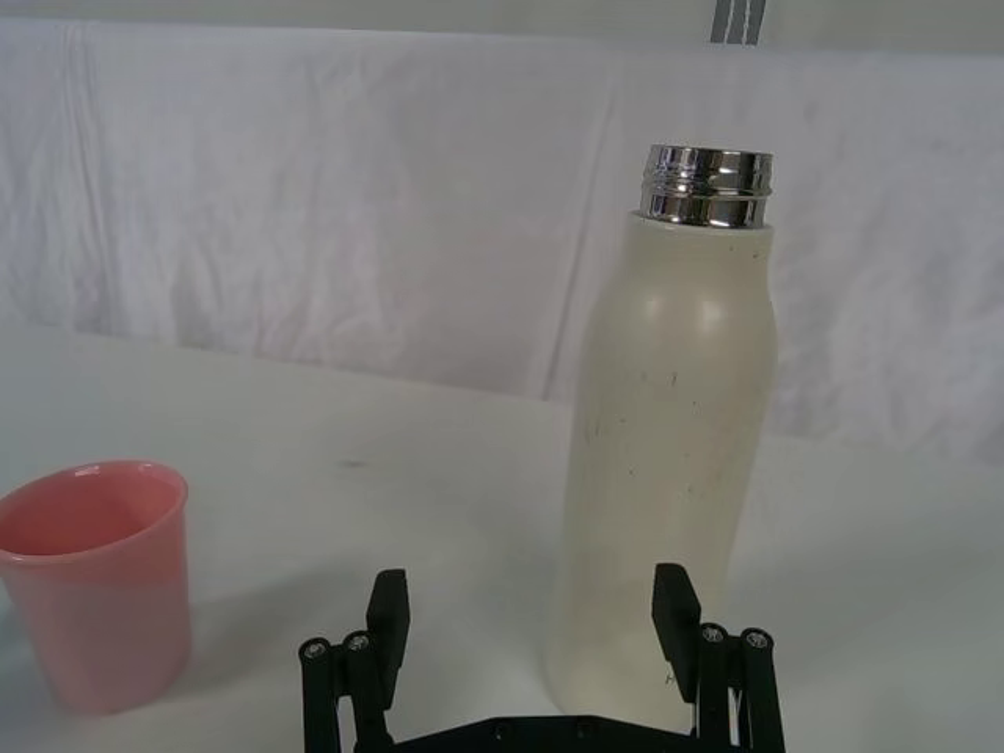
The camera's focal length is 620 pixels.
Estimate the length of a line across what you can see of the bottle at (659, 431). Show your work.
Physical size ≈ 6.1 cm
Edges: (575, 418), (754, 447)
Size in the image = √((754 - 575)² + (447 - 418)²) = 181 px
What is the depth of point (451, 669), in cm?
28.2
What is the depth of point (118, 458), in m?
0.438
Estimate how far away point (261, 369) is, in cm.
60.7
